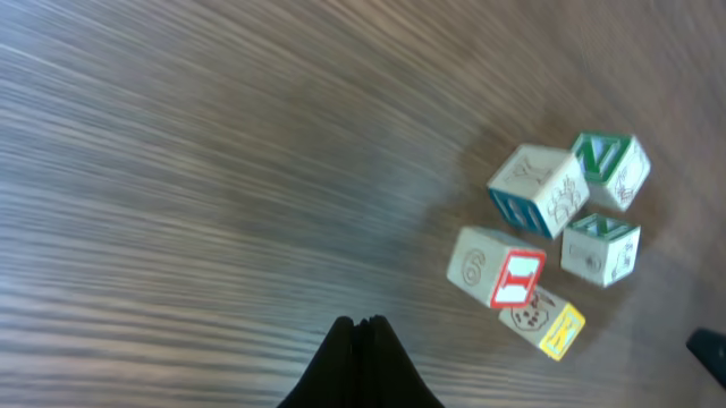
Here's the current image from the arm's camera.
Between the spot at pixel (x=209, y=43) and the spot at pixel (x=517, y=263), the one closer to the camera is the spot at pixel (x=209, y=43).
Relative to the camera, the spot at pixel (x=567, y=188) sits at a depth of 6.6 inches.
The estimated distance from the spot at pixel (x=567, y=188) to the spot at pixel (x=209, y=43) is 6.2 inches.
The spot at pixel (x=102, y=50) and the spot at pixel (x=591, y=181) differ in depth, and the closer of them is the spot at pixel (x=102, y=50).
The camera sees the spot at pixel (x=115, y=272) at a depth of 4.7 inches.
